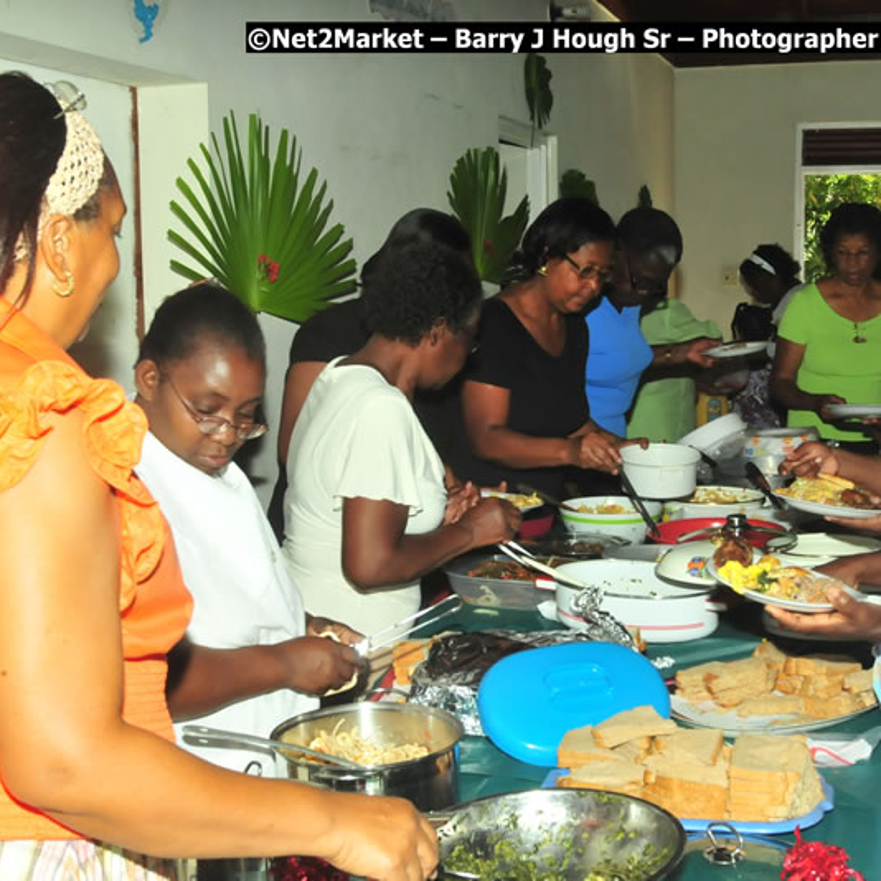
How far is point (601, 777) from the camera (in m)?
1.611
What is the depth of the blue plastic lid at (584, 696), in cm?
186.7
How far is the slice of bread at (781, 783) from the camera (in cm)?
155.0
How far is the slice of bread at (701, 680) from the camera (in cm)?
207.0
